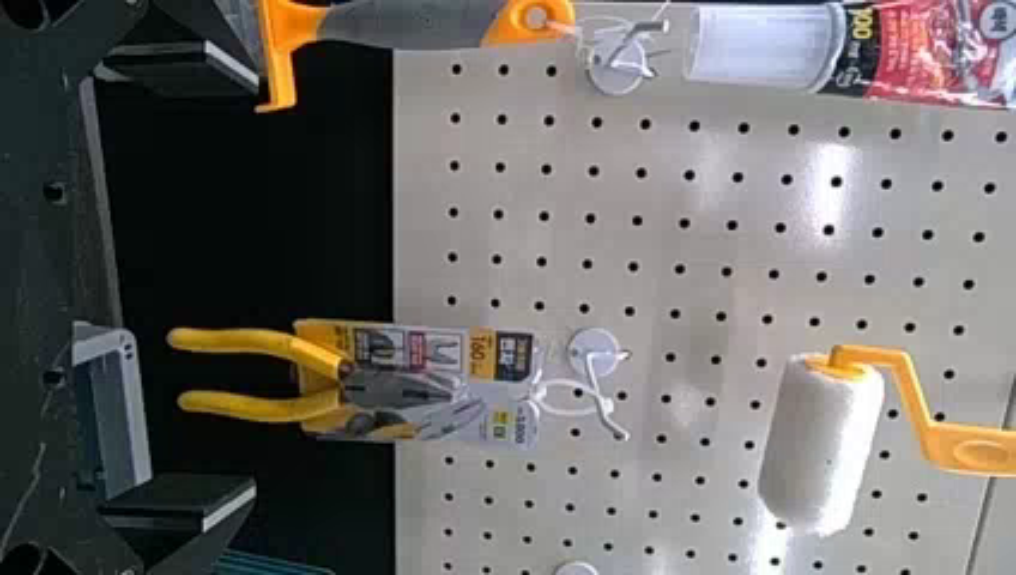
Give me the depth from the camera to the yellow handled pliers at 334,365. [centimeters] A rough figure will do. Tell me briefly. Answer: Roughly 28 cm from the viewpoint.
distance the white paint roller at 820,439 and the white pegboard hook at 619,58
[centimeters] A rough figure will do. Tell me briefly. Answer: Straight line: 23 cm.
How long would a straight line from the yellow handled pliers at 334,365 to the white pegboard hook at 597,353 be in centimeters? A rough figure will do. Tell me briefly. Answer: Roughly 16 cm.
